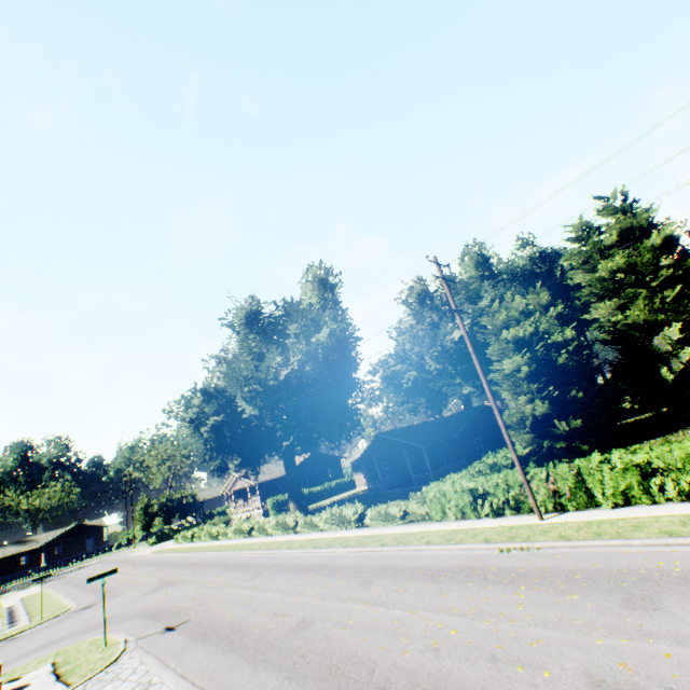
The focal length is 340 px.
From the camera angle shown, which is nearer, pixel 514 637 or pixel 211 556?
pixel 514 637

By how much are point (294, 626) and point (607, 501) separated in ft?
37.2

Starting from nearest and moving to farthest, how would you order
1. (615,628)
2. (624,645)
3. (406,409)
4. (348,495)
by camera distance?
(624,645) < (615,628) < (348,495) < (406,409)

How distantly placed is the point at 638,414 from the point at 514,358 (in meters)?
28.0

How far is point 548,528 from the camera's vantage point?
1201 centimetres

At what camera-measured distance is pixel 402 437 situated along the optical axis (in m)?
33.4

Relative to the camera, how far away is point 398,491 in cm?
3397

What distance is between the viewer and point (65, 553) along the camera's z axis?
69.5 metres

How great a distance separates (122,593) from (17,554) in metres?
68.3

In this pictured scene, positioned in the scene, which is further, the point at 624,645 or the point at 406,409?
the point at 406,409

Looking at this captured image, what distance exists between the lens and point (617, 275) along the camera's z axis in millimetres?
36062

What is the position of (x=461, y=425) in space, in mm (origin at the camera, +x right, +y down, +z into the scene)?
(11655, 8003, 34375)

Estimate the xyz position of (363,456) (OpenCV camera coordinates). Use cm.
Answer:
(211, 1248, 3859)

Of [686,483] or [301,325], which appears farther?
[301,325]

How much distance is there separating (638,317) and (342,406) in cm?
3252

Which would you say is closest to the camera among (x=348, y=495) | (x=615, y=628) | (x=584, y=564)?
(x=615, y=628)

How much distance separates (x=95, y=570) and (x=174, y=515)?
15.8 m

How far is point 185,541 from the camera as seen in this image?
41156 mm

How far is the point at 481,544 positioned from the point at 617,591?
5.28m

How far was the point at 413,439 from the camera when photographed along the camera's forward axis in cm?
3250

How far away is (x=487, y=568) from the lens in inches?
412

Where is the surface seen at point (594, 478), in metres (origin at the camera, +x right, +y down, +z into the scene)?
(9.02, 4.81, 12.47)

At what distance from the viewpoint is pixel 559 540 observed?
10.7 meters
